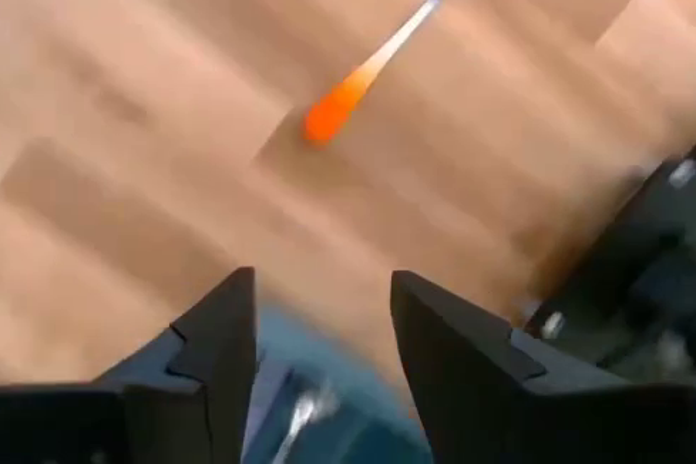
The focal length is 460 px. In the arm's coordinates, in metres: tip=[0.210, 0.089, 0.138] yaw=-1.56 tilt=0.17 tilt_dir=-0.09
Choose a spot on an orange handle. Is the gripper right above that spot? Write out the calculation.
Orange handle: at (339, 106)
Going straight down, the gripper lands at: (306, 188)
Error right in the image ~ 0.017 m
Error up in the image ~ 0.046 m
Image right, in the arm's axes = (cos(yaw), sin(yaw)) = (cos(-1.56), sin(-1.56)) = (0.011, -1.000)
Image up, in the arm's axes = (-sin(yaw), cos(yaw)) = (1.000, 0.011)
Move = error right * image right + error up * image up = 0.017 * (0.011, -1.000) + 0.046 * (1.000, 0.011) = (0.046, -0.016) m
New position = tip + move = (0.210, 0.089) + (0.046, -0.016) = (0.256, 0.073) m
Length of the move = sqrt(0.046**2 + (-0.016)**2) = 0.049 m
Lined up (within 0.02 m)? 0.049 >= 0.02, so no
